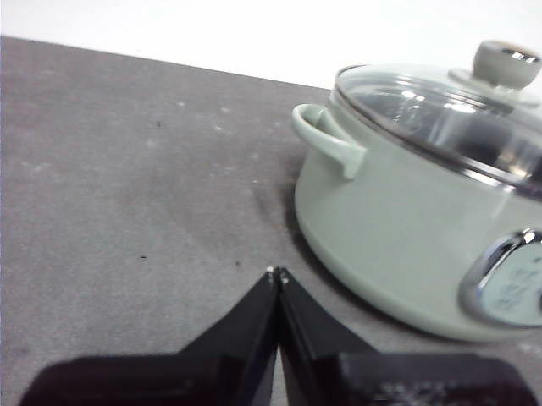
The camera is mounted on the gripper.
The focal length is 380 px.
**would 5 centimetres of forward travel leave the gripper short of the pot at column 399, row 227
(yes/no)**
yes

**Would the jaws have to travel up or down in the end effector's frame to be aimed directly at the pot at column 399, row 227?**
Go down.

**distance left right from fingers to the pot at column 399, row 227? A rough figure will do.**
Close to 8 centimetres right.

